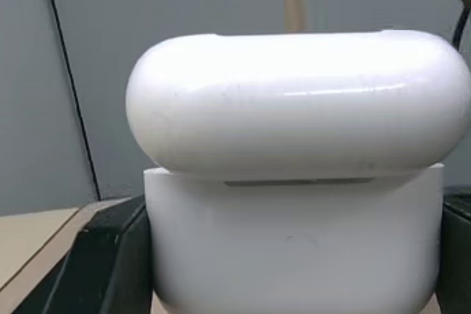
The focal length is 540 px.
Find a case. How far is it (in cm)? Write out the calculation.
Pixel: (299, 190)
Endpoints: (145, 189), (441, 182)
Size in the image = √((441 − 145)² + (189 − 182)²) = 296 px
Actual size ≈ 4.8 cm
Distance from the camera = focal length × actual size / size in the image = 540 × 4.8 / 296 = 8.8 cm
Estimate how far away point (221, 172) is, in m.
0.080
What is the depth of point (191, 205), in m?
0.086
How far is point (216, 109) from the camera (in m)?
0.073
